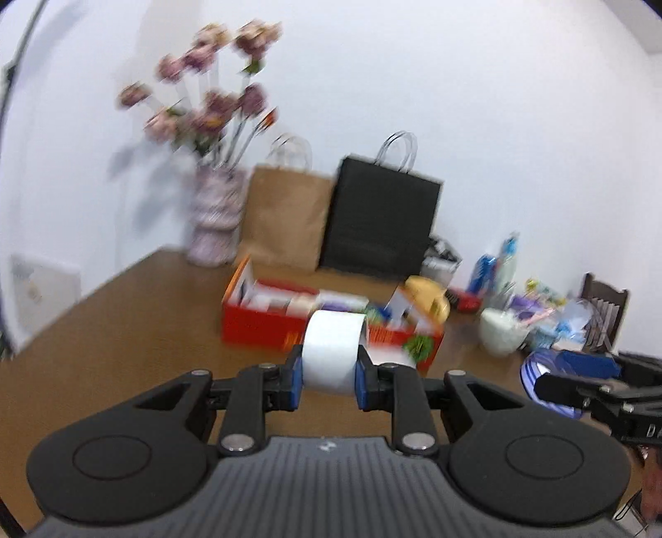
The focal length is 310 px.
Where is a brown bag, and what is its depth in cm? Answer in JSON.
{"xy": [284, 224], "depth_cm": 73.9}
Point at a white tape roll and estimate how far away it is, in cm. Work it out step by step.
Position in the image: (334, 335)
Edge pixels: (328, 392), (339, 312)
Size in the image = sqrt((339 - 328)^2 + (392 - 312)^2) = 81 px
Real size: about 3.8 cm
Depth = focal length * real size / size in the image = 310 * 3.8 / 81 = 14.5 cm
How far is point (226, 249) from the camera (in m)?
0.729
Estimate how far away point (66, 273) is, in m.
0.751
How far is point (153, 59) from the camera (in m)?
0.614
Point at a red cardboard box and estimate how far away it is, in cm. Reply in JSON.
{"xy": [274, 329], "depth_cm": 40.3}
